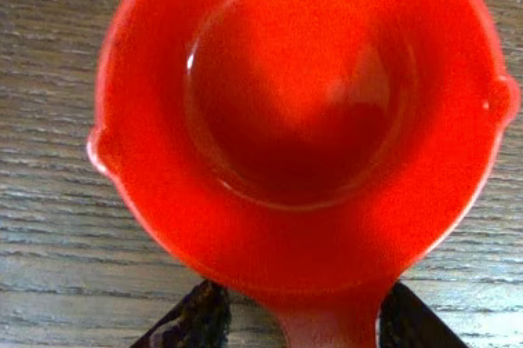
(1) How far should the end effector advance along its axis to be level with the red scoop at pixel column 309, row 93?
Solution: 15 millimeters
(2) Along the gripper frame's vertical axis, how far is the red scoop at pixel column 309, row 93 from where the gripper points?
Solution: 42 millimeters up
